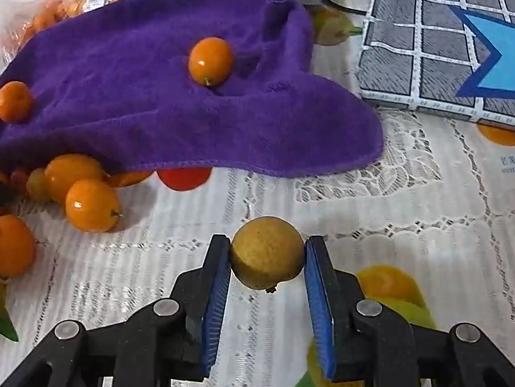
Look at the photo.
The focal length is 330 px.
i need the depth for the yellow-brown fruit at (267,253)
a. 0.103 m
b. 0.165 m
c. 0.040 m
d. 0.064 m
a
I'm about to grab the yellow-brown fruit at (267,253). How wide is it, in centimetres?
2.4 cm.
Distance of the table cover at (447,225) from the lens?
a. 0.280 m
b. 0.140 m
b
